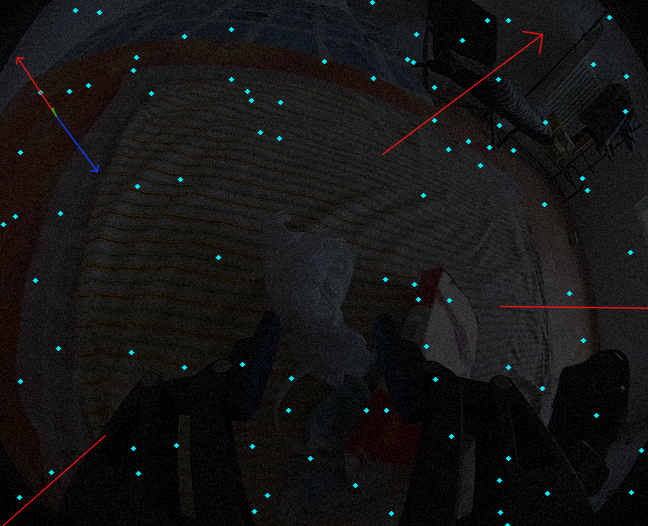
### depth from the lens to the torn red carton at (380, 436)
Somewhere near 10.0 centimetres.

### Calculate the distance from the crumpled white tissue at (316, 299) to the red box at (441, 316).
Looks like 8.4 centimetres.

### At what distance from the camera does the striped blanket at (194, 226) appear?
The camera is 14.3 centimetres from the striped blanket at (194, 226).

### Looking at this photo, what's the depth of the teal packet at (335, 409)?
That's 12.5 centimetres.

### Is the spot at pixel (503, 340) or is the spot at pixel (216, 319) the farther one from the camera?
The spot at pixel (503, 340) sits farther back.

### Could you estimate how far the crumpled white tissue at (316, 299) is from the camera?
It's 12.5 centimetres away.

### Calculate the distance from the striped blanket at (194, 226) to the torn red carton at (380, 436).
I'd say 16.3 centimetres.

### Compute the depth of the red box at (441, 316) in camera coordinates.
Maybe 14.6 centimetres.

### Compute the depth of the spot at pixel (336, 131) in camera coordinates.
Roughly 21.8 centimetres.

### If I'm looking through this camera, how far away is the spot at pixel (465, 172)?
About 29.3 centimetres from the camera.

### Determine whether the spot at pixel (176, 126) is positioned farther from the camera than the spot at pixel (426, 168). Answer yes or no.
No

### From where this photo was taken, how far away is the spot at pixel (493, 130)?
99.1 centimetres from the camera.

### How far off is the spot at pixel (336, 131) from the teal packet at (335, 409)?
Around 22.8 centimetres.

